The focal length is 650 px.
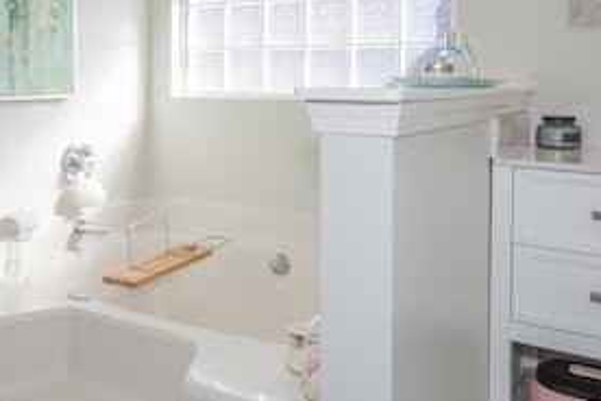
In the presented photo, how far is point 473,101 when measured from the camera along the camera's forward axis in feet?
4.96

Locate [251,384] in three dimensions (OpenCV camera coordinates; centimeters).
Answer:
(-11, 40, 150)

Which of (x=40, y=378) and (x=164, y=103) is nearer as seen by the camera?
(x=40, y=378)

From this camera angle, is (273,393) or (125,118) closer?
(273,393)

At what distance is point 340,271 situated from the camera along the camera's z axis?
3.90 ft

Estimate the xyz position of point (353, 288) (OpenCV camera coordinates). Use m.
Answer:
(0.09, 0.15, 1.18)

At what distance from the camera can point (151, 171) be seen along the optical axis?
309cm

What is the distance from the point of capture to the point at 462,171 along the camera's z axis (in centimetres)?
156

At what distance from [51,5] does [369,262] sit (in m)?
1.86

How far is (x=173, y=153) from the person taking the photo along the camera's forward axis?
3017 mm

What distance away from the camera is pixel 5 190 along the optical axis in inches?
92.6

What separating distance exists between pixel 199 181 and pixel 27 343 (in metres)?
1.18

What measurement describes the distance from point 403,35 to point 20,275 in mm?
1703

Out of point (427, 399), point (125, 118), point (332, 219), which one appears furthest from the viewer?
point (125, 118)

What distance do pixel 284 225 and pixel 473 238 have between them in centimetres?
122

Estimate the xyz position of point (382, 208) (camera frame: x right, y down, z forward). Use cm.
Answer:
(14, 1, 113)

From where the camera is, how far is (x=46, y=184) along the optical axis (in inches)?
98.9

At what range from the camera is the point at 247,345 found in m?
1.73

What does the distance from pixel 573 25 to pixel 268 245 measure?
1.45 m

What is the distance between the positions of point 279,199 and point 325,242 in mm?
1621

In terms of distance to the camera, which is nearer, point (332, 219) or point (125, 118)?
point (332, 219)

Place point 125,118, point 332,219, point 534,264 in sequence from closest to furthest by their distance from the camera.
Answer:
1. point 332,219
2. point 534,264
3. point 125,118

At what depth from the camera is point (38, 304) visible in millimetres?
2039
